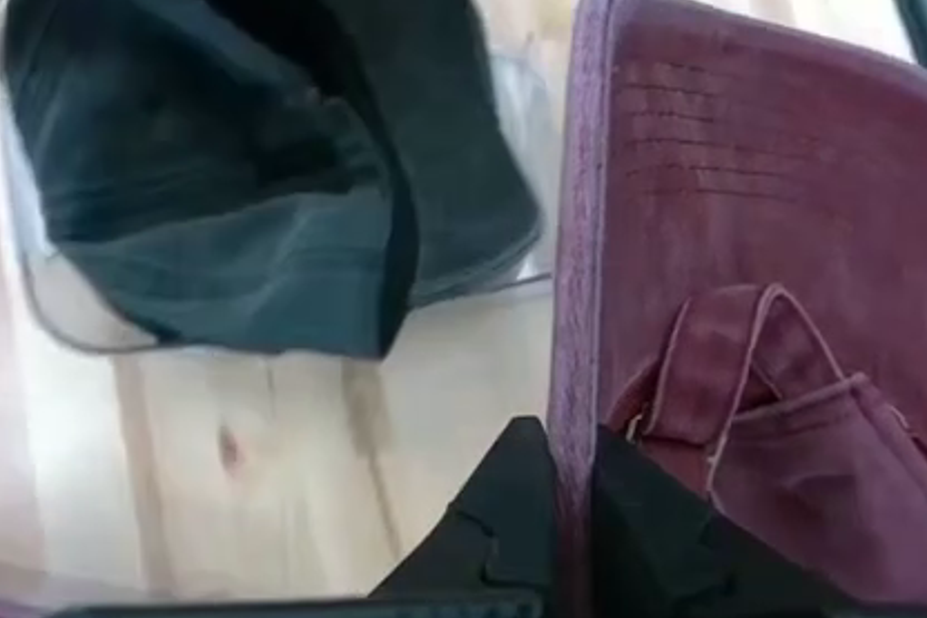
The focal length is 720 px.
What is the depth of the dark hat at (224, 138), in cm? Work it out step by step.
Real span: about 22.4 cm
Opposite edges: (21, 138), (502, 138)
Span in pixels = 502 - 21 = 481 px
Distance = focal length * real span / span in pixels = 720 * 22.4 / 481 = 33.5 cm
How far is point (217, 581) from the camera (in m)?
0.36
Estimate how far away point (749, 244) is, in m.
0.18
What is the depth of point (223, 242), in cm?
29.3
